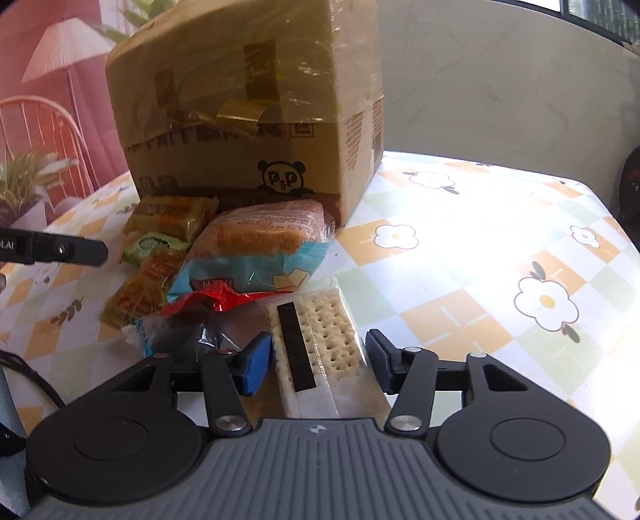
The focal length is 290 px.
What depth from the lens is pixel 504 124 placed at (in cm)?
111.2

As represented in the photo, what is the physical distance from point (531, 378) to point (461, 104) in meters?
1.408

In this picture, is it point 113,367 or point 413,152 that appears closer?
point 113,367

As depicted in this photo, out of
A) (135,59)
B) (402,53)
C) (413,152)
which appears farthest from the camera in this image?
(413,152)

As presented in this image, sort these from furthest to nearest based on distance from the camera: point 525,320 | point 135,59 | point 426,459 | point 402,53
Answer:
1. point 402,53
2. point 135,59
3. point 525,320
4. point 426,459

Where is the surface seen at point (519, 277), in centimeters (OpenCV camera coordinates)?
(15.7, 1.1, 19.4)

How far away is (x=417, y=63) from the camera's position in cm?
108.8

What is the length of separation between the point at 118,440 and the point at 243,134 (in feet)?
0.802

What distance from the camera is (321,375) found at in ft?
0.394

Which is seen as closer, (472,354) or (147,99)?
(472,354)

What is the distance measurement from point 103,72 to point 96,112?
101 millimetres

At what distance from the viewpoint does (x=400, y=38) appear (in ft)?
3.395

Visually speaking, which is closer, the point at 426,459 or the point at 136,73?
the point at 426,459

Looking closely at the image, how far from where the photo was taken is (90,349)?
0.587 feet

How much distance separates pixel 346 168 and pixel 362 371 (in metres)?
0.175

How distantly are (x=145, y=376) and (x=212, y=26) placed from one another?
251 millimetres

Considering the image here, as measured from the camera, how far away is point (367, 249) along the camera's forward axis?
242mm

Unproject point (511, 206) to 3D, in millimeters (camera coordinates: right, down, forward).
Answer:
(216, -64, 279)

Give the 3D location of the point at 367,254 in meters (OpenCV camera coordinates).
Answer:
(0.040, -0.007, 0.238)

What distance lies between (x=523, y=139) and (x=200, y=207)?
150.7 centimetres

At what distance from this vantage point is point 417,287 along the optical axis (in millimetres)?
202

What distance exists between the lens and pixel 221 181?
279 millimetres

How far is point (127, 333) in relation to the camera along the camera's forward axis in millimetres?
166
